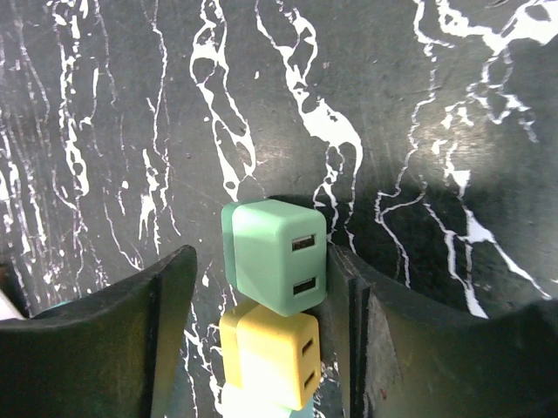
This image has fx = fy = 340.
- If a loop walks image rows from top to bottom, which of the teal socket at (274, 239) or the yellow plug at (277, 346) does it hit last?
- The yellow plug
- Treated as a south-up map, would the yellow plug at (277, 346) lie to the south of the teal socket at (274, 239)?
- No
